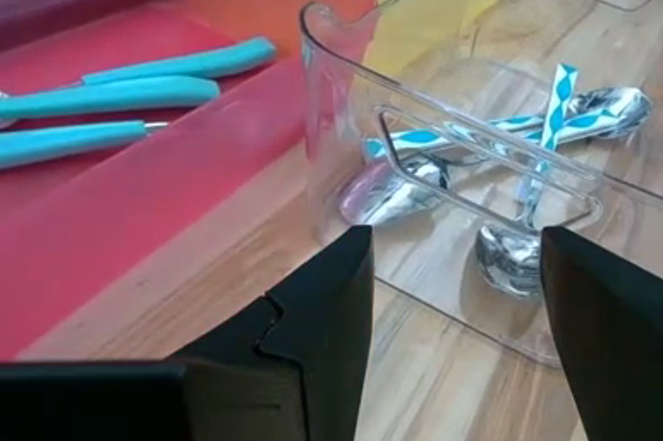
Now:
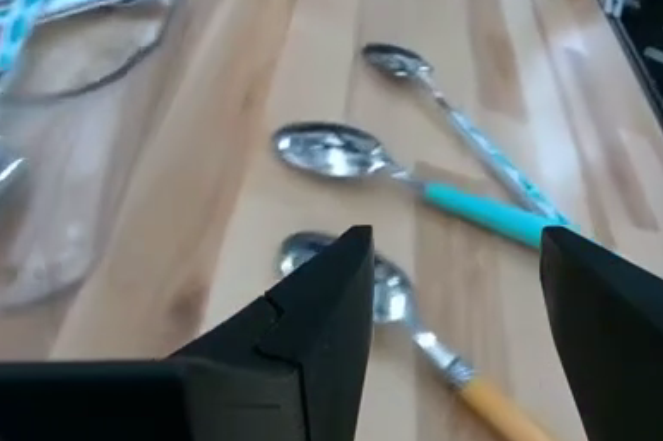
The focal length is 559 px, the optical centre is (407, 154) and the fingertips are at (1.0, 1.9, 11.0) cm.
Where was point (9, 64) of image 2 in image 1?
[547, 171]
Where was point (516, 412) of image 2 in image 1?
out of view
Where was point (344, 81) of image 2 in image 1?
out of view
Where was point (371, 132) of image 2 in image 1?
out of view
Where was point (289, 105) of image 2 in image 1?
out of view
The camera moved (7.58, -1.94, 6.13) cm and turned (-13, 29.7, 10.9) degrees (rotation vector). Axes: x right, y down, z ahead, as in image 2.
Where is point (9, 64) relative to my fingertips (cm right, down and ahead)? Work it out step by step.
In image 1: (547, 171)
Lens distortion: small
Without the rotation = (547, 171) rotated by (13, -29.7, -10.9) degrees = (239, 41)
Shift in x = 239 - 9 = 230 px
Pixels from centre = 239 - 407 = -168 px
Depth = (focal length * move right - pixels from centre * move ahead) / shift = (559 * 7.58 - (-168) * 6.13) / 230 = (4237.22 - (-1029.84)) / 230 = 5267.06 / 230 = 22.9 cm
Right of the camera: about -16.6 cm
Down from the camera: about -3.8 cm
Offset = (right, down, depth) - fingertips = (-16.6, -3.8, 22.9) - (1.0, 1.9, 11.0) = (-17.6, -5.7, 11.9) cm
If I closed now, would that point be between the fingertips? no
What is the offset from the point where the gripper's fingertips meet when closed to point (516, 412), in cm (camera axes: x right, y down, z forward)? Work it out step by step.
In image 1: out of view, so can't triangulate
Estimated depth: about 22.4 cm
Right of the camera = (x - centre x) * depth / focal length = (516 - 407) * 22.4 / 559 = 4.4 cm
Down from the camera = (y - centre y) * depth / focal length = (412 - 154) * 22.4 / 559 = 10.3 cm
Offset = (right, down, depth) - fingertips = (4.4, 10.3, 22.4) - (1.0, 1.9, 11.0) = (3.4, 8.4, 11.4) cm
If I closed now, would that point be between the fingertips? no
